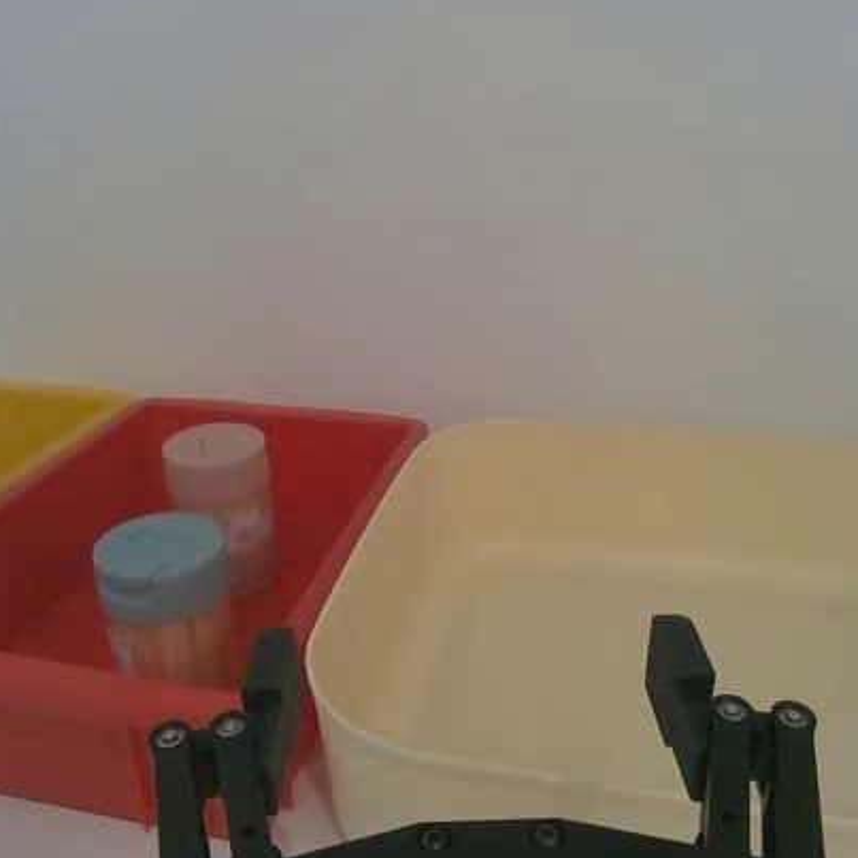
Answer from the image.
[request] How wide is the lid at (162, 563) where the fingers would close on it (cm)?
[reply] ~4.6 centimeters
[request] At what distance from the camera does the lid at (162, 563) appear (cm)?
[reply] ~30.7 centimeters
